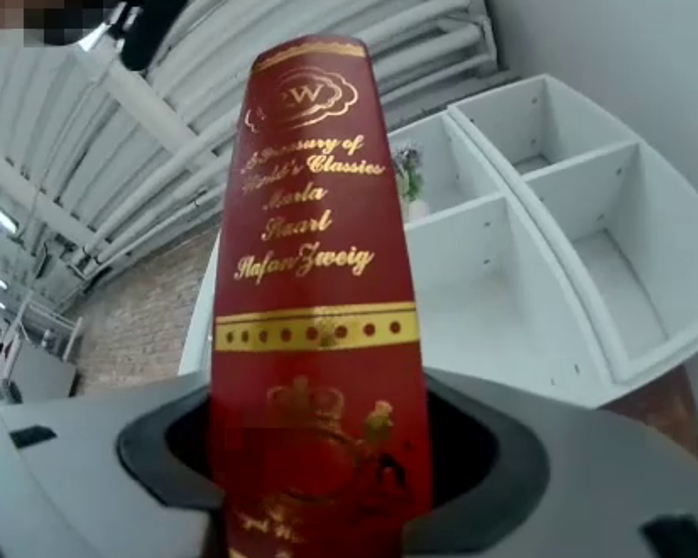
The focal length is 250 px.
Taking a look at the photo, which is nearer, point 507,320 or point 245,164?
point 245,164

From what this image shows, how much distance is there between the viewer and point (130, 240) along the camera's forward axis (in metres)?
1.702

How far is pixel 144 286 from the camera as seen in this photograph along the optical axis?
5.183 feet

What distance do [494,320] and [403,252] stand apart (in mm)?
513

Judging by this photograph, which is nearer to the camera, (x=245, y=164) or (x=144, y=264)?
(x=245, y=164)

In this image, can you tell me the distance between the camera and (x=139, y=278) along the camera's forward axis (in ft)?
5.647

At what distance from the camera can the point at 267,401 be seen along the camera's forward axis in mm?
71

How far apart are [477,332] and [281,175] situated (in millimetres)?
535

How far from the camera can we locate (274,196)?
0.080 metres

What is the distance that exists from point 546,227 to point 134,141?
235.5cm

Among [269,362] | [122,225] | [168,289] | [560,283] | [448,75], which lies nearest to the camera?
[269,362]

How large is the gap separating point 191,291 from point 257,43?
1.442 meters

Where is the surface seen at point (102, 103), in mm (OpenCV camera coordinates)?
(-1719, -1180, 1046)

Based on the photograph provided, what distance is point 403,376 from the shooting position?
7.5 centimetres

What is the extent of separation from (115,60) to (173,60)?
0.347m

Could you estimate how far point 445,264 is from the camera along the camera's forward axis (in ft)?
1.650

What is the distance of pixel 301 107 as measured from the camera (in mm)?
85

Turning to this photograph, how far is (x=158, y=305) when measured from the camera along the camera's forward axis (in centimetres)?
133.2

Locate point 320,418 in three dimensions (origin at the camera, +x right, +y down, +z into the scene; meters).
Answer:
(-0.008, 0.040, 0.069)

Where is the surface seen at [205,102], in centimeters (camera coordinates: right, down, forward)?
(-90.8, -111.4, 123.7)

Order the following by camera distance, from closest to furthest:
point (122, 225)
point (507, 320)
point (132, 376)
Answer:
point (507, 320) → point (132, 376) → point (122, 225)

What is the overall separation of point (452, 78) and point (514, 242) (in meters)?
1.132

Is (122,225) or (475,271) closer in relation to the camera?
(475,271)
